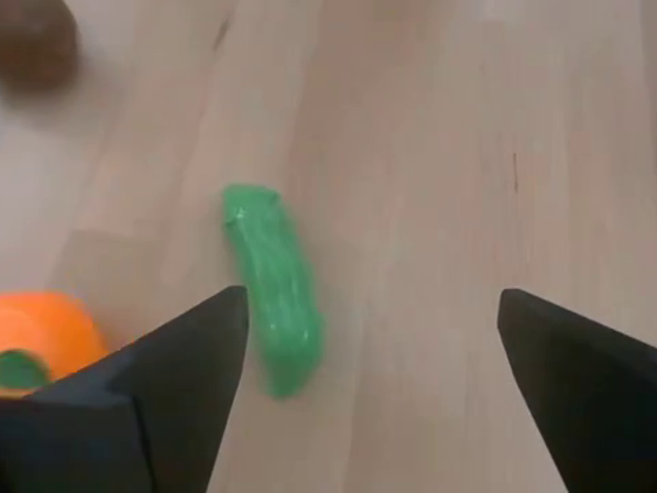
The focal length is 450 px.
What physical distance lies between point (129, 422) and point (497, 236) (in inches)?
7.60

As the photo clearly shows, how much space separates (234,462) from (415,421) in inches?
3.01

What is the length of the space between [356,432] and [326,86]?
0.172 metres

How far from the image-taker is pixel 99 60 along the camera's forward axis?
23.5 centimetres

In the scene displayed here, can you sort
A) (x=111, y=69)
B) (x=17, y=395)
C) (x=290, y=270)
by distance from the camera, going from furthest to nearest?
(x=111, y=69) > (x=290, y=270) > (x=17, y=395)

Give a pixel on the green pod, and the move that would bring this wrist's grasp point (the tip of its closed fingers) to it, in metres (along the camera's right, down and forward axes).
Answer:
(271, 289), offset (-0.032, 0.000, 0.066)

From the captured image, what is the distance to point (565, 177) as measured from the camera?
0.228m

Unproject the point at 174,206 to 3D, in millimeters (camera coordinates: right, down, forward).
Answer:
(-74, -19, 212)

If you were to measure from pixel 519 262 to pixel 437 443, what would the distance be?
9.2 cm

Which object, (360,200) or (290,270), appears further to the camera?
(360,200)

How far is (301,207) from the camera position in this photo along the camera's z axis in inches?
8.46

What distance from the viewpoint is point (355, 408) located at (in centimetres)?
18.8

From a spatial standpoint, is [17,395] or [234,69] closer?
[17,395]

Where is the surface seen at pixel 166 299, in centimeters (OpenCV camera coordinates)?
(-7.2, 2.3, 19.8)

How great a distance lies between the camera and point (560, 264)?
0.213 meters

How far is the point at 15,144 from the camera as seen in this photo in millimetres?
217

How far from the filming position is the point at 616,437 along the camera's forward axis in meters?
0.070

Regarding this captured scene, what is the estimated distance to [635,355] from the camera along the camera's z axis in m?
0.071
